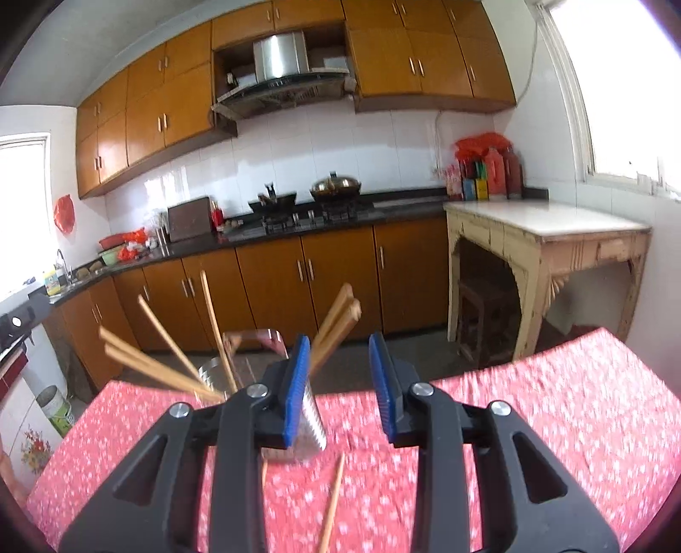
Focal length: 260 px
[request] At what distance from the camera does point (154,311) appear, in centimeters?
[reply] 144
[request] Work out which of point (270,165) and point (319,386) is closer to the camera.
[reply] point (319,386)
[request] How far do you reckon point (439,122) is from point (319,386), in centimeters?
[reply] 188
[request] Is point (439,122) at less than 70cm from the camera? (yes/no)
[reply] no
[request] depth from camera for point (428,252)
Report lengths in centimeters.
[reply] 131
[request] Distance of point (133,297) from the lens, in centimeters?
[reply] 141
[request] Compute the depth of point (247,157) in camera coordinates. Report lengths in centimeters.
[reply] 164
